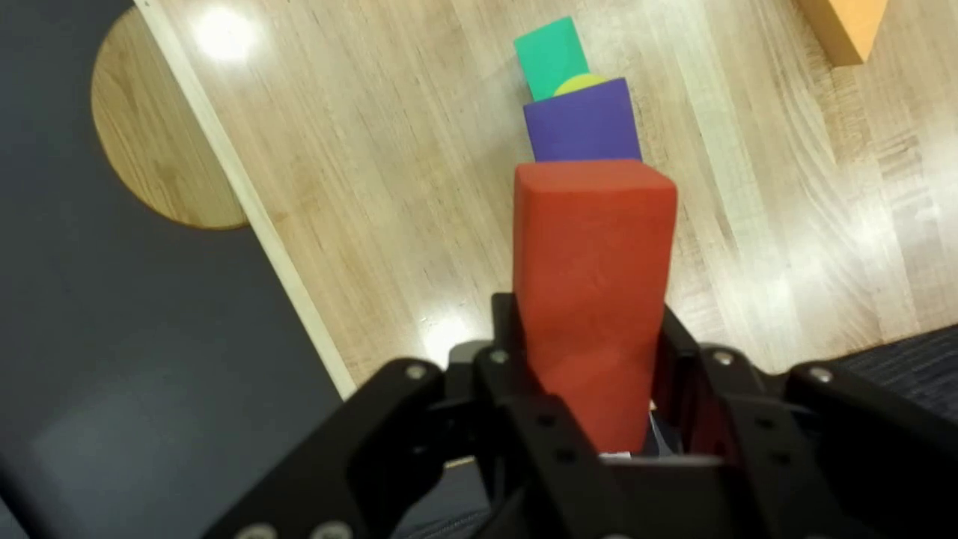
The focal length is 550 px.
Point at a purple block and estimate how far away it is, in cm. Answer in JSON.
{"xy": [584, 123], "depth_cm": 19.5}
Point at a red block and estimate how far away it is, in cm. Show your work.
Location: (595, 247)
Edges: (517, 303), (663, 307)
Apparent size = √((663 - 517)² + (307 - 303)²) = 146 px
Physical size ≈ 3.7 cm
Depth = focal length × physical size / apparent size = 550 × 3.7 / 146 = 13.9 cm
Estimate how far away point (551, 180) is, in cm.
13.2
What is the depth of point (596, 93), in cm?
19.2
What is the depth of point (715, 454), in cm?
10.4
